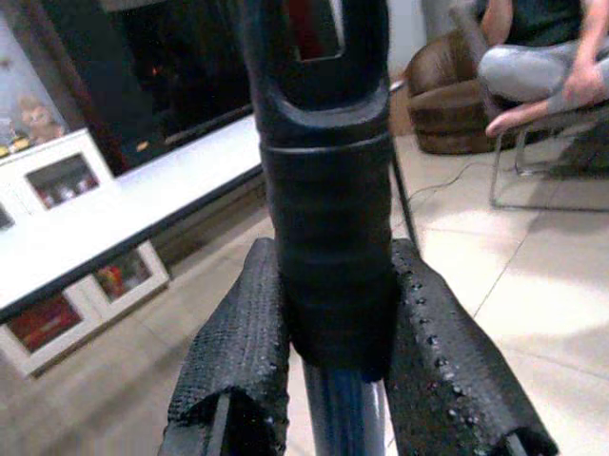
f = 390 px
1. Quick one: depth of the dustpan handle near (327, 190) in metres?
Approx. 0.063 m
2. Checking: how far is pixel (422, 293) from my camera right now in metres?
Approx. 0.072 m
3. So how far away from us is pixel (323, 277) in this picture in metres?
Approx. 0.069 m
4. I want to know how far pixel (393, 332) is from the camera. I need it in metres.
Approx. 0.077 m
